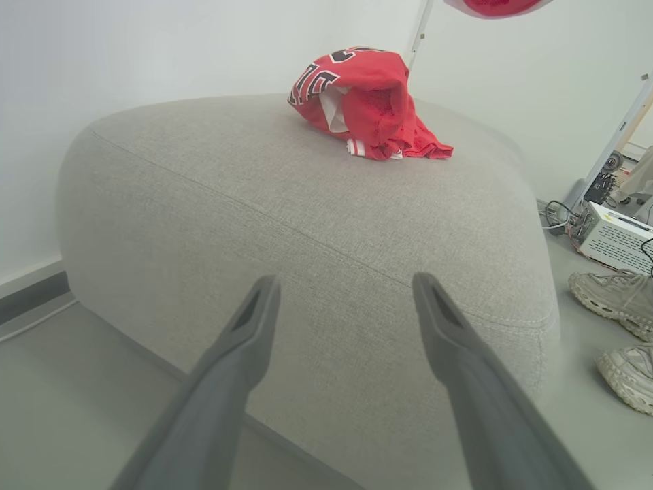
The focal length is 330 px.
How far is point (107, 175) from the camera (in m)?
0.32
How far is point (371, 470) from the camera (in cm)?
31.1
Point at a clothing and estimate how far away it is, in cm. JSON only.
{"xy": [349, 97], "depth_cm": 34.1}
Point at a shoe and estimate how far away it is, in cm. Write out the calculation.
Position in the image: (619, 295)
Endpoints: (616, 319), (641, 274)
Size in pixels = sqrt((641 - 616)**2 + (319 - 274)**2) = 51 px
Physical size ~ 14.3 cm
Depth = focal length * physical size / size in pixels = 330 * 14.3 / 51 = 92.5 cm
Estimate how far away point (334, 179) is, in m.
0.32
